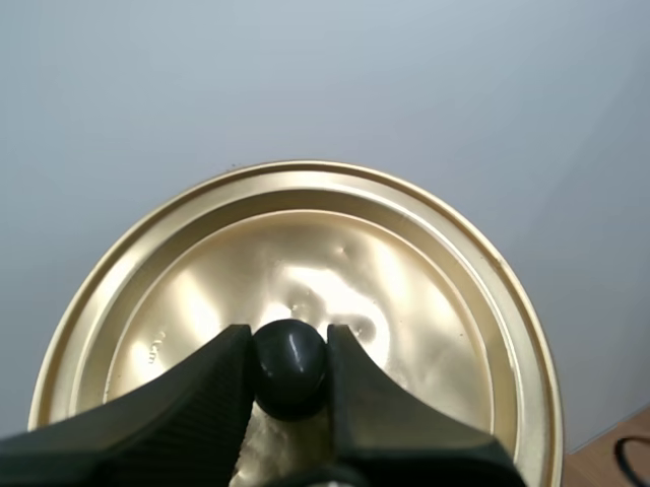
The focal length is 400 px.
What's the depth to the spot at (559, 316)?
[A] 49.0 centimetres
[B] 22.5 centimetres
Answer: A
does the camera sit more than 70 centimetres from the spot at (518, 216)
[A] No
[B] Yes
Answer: A
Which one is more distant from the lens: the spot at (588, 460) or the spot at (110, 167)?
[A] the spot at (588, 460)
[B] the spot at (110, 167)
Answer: A
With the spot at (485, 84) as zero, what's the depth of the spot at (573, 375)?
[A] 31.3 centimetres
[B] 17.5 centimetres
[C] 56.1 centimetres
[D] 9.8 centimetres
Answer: D
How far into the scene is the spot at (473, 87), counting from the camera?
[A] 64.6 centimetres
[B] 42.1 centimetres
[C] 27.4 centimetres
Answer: B
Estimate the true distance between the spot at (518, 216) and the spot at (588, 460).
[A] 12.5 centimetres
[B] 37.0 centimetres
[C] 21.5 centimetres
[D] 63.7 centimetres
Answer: B
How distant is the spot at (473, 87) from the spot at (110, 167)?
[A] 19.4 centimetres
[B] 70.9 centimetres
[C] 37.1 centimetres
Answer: C
